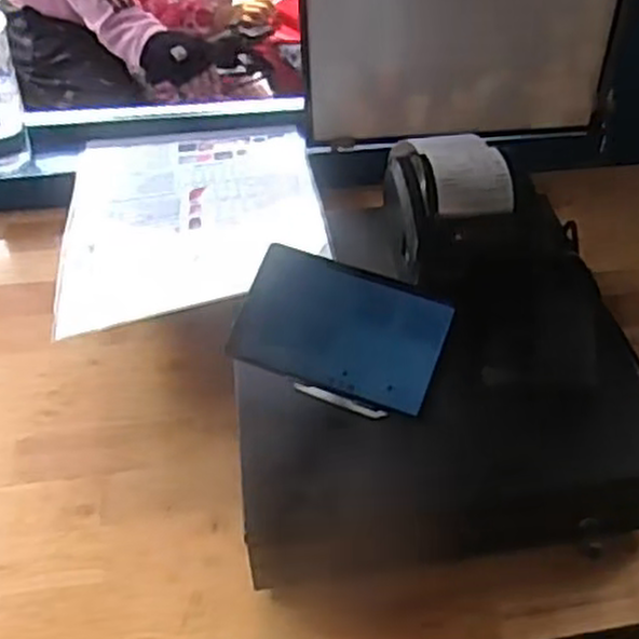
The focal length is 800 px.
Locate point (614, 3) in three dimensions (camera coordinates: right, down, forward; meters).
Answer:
(0.383, -0.411, 0.992)

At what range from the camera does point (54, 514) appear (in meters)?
0.814

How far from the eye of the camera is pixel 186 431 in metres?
0.880

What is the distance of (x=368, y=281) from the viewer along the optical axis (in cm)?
77.0

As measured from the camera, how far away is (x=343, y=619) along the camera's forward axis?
28.00 inches

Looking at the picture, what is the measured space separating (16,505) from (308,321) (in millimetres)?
338

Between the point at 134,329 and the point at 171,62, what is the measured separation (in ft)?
1.681

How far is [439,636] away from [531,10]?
2.508 ft

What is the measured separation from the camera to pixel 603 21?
1010 mm

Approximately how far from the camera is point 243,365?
30.18 inches

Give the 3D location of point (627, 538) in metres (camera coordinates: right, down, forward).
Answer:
(0.287, 0.204, 0.730)

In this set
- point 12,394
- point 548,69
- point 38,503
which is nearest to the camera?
point 38,503

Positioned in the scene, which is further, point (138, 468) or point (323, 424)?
point (138, 468)

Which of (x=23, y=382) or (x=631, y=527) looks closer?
(x=631, y=527)

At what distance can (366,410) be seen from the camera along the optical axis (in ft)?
2.415

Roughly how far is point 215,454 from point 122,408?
126 mm

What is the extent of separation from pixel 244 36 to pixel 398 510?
93.0 cm

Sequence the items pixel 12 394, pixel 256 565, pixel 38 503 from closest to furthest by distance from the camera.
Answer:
pixel 256 565
pixel 38 503
pixel 12 394

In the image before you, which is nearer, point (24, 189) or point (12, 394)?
point (12, 394)

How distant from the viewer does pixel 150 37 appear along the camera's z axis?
1316 millimetres

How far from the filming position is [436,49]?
1043 mm

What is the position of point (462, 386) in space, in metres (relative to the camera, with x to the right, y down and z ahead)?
(0.135, 0.063, 0.745)

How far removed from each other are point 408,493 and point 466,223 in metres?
0.260
